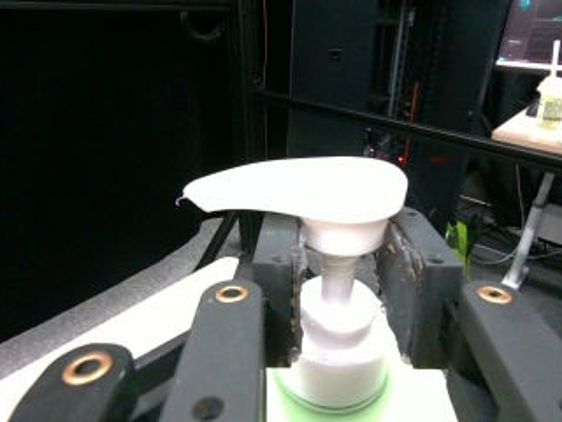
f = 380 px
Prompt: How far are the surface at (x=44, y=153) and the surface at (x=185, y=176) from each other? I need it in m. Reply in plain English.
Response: Taking depth into account, the surface at (x=44, y=153) and the surface at (x=185, y=176) are 0.51 metres apart.

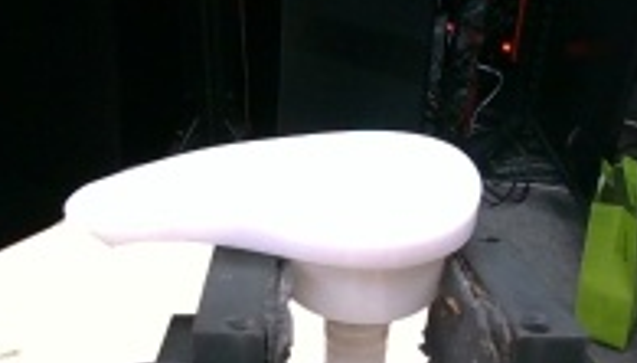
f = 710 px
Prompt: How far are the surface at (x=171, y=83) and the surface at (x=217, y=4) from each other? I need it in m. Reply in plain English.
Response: Taking depth into account, the surface at (x=171, y=83) and the surface at (x=217, y=4) are 0.29 metres apart.

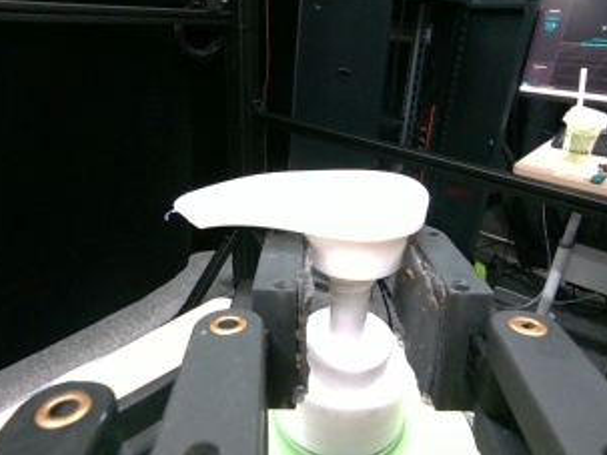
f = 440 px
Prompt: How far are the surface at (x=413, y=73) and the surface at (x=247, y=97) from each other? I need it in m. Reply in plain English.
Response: Taking depth into account, the surface at (x=413, y=73) and the surface at (x=247, y=97) are 0.88 metres apart.

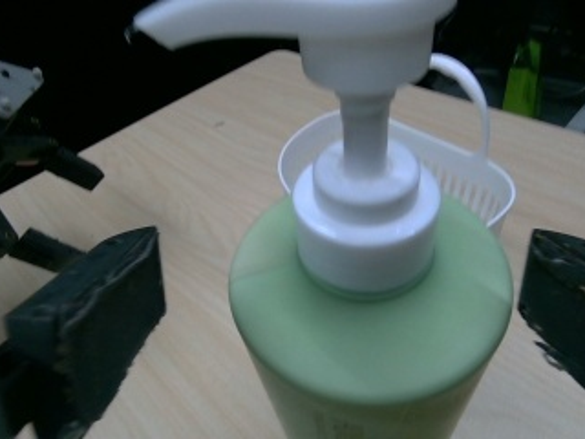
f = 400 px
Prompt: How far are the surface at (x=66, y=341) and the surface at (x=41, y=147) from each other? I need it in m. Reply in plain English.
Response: Taking depth into account, the surface at (x=66, y=341) and the surface at (x=41, y=147) are 0.30 metres apart.

